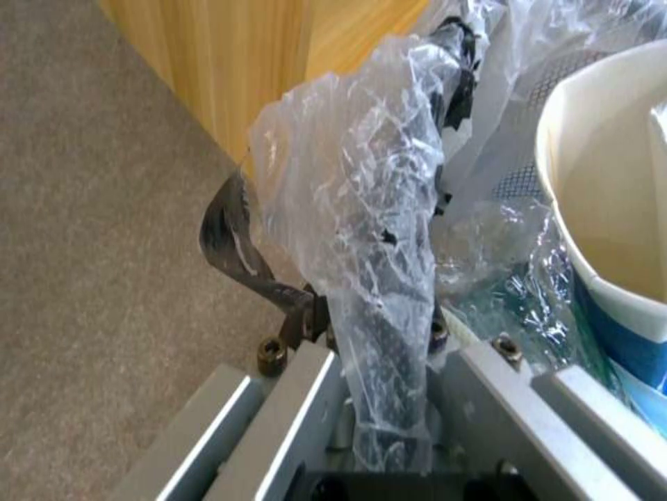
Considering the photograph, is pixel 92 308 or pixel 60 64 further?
pixel 60 64

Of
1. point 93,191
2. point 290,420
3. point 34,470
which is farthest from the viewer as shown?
point 93,191

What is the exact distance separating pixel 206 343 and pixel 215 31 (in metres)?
0.259

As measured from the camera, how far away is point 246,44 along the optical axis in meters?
0.347

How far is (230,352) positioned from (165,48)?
12.28 inches

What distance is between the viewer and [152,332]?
1.237ft

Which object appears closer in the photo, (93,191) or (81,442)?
(81,442)

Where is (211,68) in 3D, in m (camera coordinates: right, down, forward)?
(-0.144, -0.165, 0.403)

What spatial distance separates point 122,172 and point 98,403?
0.215 meters

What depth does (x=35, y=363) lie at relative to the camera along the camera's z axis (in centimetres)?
34.1

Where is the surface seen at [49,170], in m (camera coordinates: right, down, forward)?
(-0.347, -0.076, 0.412)

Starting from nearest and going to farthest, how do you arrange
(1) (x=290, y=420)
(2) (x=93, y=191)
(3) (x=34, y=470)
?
(1) (x=290, y=420), (3) (x=34, y=470), (2) (x=93, y=191)

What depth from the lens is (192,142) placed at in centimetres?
47.1

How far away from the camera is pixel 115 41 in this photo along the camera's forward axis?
1.637ft

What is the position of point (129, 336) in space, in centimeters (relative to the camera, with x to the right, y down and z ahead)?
(-22.3, 6.9, 37.0)

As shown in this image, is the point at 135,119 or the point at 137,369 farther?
the point at 135,119

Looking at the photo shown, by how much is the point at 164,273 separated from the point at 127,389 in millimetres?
102

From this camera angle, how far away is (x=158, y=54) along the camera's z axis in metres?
0.464

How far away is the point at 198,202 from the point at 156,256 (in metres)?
0.073

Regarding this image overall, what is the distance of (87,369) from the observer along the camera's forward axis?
35.1cm

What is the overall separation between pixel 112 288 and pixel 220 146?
0.638 ft

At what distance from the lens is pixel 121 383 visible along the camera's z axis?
0.353 m

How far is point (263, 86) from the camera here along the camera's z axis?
1.190 feet
